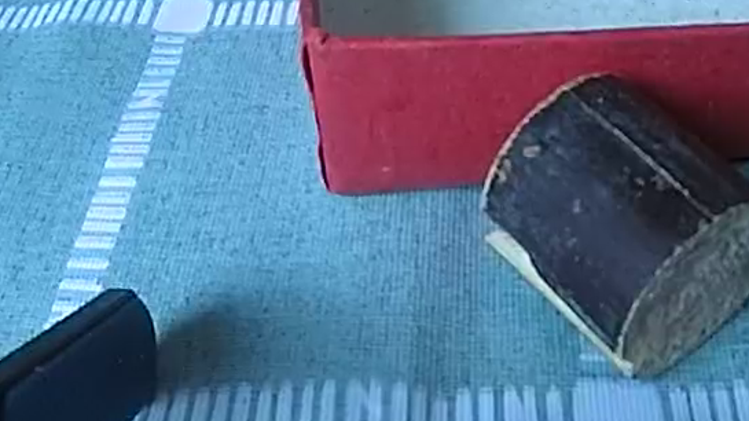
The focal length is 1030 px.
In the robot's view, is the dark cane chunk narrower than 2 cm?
Nope.
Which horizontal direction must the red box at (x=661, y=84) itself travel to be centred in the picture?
Left.
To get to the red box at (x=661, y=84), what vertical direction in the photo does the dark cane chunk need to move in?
Up.
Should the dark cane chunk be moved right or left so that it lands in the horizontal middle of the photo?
Left.
